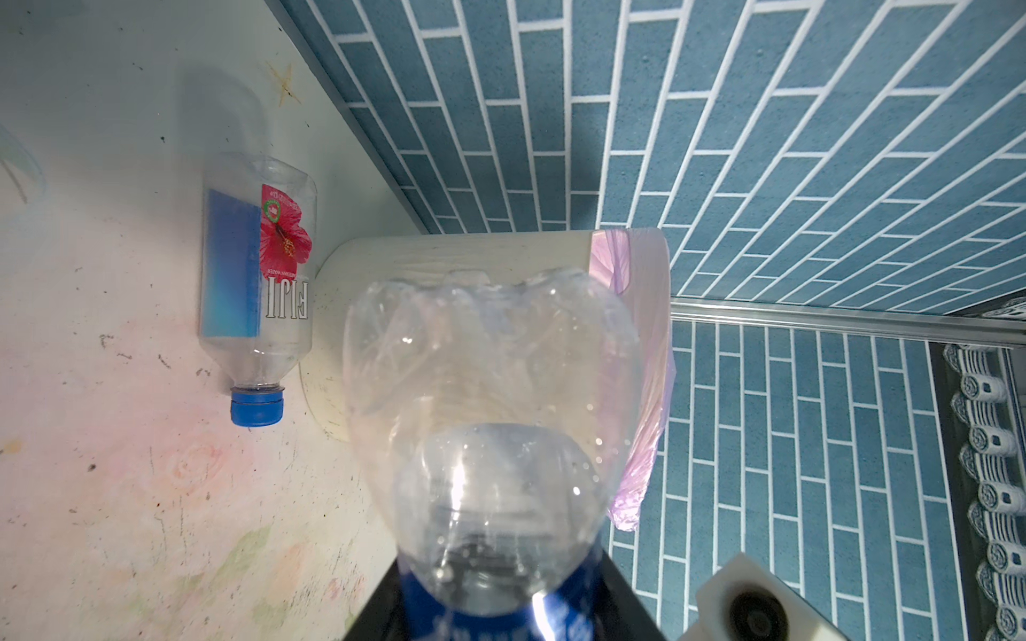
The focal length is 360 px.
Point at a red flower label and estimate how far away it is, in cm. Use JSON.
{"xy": [286, 243], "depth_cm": 23.3}
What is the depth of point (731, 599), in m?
0.128
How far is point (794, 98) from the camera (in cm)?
29.8
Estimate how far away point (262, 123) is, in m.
0.267
